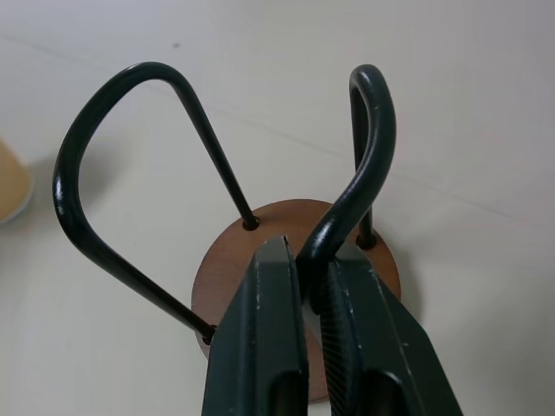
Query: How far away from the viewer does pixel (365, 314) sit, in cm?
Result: Pixel (365, 314) sits 6.6 cm from the camera.
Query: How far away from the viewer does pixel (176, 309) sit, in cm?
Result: Pixel (176, 309) sits 12.8 cm from the camera.
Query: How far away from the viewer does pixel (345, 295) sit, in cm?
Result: Pixel (345, 295) sits 6.9 cm from the camera.
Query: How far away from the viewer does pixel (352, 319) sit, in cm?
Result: Pixel (352, 319) sits 6.5 cm from the camera.
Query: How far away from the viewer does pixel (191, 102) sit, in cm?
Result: Pixel (191, 102) sits 12.9 cm from the camera.
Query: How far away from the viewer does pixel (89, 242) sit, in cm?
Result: Pixel (89, 242) sits 8.4 cm from the camera.
